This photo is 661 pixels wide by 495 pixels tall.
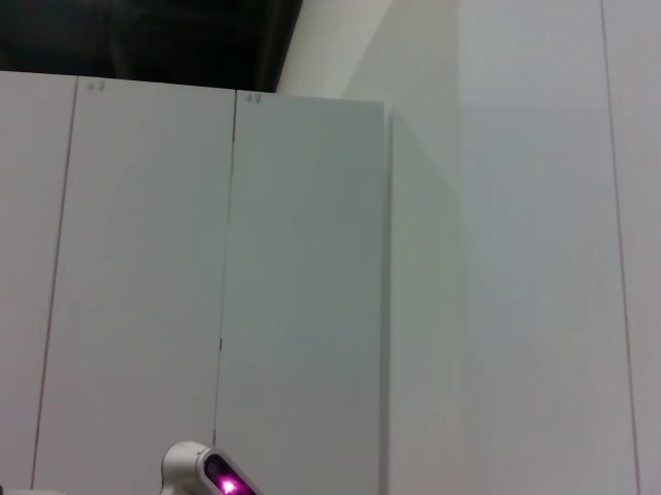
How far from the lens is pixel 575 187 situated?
0.698 meters

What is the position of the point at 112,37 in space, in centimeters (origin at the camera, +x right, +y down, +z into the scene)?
(-123.8, -116.6, 347.0)

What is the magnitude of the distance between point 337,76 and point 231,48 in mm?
1799

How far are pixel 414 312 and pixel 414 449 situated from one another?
0.251 meters

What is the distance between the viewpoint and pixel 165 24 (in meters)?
3.439

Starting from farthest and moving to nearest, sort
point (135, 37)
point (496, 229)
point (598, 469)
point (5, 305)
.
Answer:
point (135, 37) > point (5, 305) > point (496, 229) > point (598, 469)

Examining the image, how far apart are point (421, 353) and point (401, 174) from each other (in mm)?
396

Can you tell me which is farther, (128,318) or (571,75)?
(128,318)

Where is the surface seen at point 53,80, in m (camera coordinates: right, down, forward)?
(-0.608, -0.361, 1.352)

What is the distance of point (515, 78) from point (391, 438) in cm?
77.3

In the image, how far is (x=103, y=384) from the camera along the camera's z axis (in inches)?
50.39

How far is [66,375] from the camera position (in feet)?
4.172

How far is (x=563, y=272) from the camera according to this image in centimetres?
71.1

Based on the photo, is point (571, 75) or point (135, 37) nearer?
point (571, 75)

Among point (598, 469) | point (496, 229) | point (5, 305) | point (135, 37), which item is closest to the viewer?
point (598, 469)

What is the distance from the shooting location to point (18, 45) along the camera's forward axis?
347.3 cm

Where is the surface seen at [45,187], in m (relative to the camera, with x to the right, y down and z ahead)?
(-0.609, -0.130, 1.320)

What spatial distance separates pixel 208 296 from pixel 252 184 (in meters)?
0.269

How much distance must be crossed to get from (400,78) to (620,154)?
0.811 m

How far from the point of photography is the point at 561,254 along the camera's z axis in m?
0.718

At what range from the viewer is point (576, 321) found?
68.0cm

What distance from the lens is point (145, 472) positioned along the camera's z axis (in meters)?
1.262

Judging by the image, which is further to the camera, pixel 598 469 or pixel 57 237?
pixel 57 237
